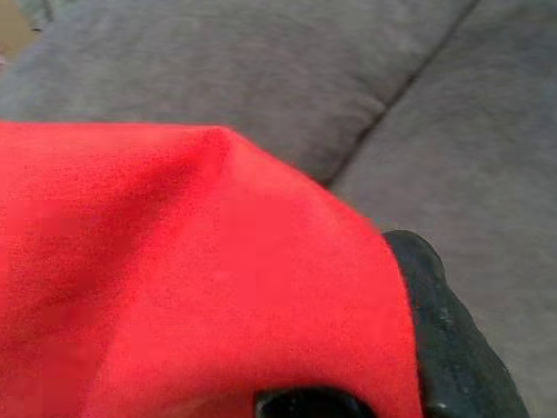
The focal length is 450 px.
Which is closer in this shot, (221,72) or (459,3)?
(221,72)

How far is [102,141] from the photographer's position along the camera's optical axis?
0.233 feet

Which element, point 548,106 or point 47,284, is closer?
point 47,284

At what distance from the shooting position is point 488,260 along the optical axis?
0.976ft

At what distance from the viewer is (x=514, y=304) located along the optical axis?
0.280 m

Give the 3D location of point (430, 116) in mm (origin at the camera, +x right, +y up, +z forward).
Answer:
(132, 81, 384)

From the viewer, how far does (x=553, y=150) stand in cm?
32.7

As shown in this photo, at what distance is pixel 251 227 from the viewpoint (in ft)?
0.204

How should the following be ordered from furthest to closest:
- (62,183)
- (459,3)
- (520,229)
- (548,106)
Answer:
(459,3) > (548,106) > (520,229) > (62,183)

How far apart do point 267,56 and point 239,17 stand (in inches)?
1.48

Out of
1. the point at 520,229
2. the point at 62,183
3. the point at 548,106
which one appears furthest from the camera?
the point at 548,106

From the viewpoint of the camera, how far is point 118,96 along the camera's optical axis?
0.297 metres

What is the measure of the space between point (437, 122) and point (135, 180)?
13.91 inches

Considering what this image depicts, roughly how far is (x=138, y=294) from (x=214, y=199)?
0.060 feet

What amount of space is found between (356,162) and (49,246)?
328 millimetres

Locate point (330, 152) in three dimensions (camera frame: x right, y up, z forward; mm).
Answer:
(41, 44, 349)

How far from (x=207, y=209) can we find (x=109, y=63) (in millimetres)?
283

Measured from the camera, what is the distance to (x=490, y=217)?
12.28 inches

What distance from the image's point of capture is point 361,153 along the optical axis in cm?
38.3

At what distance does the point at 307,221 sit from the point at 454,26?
1.555 ft

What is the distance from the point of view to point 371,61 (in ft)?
1.224

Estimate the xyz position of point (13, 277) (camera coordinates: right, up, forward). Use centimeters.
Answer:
(-4.2, -1.1, 7.1)
